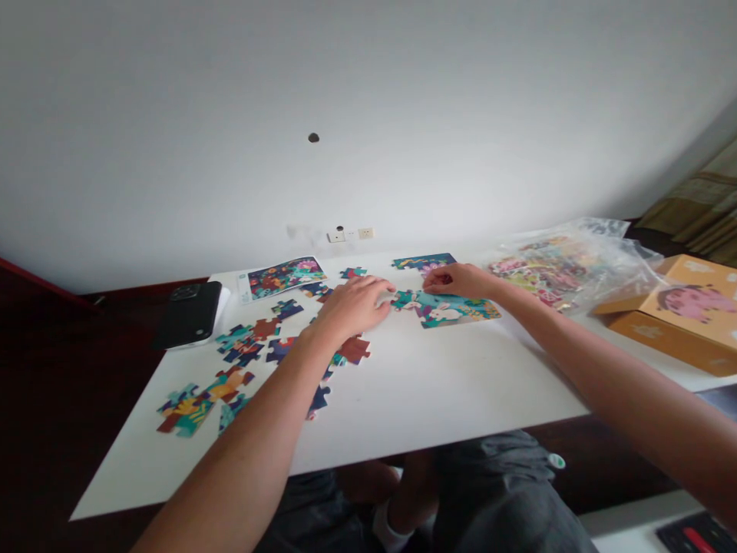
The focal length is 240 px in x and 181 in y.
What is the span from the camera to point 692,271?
0.350 meters

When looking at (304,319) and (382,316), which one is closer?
(382,316)

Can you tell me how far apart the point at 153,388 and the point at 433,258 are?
548mm

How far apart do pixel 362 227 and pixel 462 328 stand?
113.8cm

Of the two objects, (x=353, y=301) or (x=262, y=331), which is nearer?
(x=353, y=301)

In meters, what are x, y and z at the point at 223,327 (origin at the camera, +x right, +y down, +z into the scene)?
(-0.251, 0.118, 0.424)

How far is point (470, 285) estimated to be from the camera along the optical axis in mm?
366

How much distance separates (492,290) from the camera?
34.0cm

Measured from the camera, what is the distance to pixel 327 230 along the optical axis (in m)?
1.399

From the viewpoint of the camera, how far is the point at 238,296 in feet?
1.615

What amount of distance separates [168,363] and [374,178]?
125.9 centimetres

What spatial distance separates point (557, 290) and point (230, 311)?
23.07 inches

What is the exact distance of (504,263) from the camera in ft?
1.473

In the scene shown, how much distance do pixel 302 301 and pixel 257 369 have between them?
0.161 meters

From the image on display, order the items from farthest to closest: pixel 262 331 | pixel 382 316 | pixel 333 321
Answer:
pixel 262 331 → pixel 382 316 → pixel 333 321

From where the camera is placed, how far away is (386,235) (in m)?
1.409

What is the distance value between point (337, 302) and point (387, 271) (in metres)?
1.219

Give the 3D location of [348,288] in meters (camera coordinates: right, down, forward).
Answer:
(-0.030, 0.023, 0.361)

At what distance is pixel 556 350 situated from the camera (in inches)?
11.12

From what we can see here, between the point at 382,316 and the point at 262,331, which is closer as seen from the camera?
the point at 382,316

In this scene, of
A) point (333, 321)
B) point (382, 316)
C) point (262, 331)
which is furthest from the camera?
point (262, 331)

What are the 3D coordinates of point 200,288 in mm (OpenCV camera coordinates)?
(-315, 29, 458)

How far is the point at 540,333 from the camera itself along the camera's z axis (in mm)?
298
